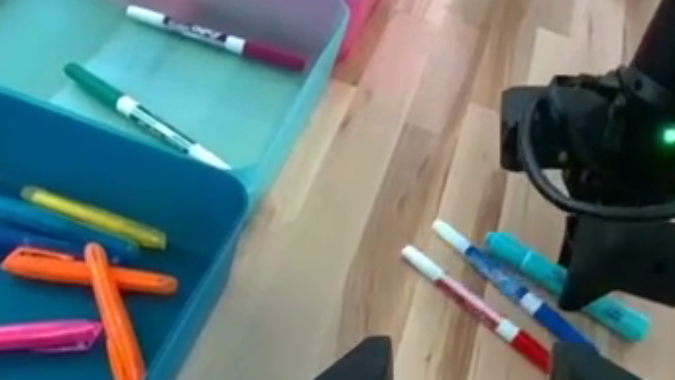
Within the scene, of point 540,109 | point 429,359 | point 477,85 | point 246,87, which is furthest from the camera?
point 477,85

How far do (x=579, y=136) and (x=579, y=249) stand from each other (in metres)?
0.061

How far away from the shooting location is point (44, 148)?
1.240 feet

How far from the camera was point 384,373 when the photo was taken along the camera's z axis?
0.294 ft

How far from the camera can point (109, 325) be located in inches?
13.51

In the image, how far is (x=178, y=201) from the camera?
0.369 metres

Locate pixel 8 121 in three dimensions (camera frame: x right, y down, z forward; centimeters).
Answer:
(-17.4, -3.5, 37.3)

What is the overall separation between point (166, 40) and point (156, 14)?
0.063ft

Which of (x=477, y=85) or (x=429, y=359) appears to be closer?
(x=429, y=359)

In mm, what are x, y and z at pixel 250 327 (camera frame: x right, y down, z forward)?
(-48, 79, 366)

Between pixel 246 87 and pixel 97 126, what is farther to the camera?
pixel 246 87

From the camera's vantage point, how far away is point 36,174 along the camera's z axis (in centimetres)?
39.4

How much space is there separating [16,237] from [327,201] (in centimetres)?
18.0

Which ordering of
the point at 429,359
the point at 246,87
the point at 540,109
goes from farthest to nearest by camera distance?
the point at 246,87
the point at 429,359
the point at 540,109

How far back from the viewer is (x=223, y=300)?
37.5 cm

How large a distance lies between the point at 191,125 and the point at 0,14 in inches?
6.35

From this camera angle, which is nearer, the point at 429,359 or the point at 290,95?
the point at 429,359

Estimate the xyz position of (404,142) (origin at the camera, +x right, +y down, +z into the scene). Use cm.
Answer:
(5.1, -3.5, 48.2)

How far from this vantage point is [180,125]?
458 millimetres

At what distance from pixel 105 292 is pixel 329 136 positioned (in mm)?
194

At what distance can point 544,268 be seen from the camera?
1.325 ft

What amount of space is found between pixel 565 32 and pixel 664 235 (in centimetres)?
36.8

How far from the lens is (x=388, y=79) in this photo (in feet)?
1.733
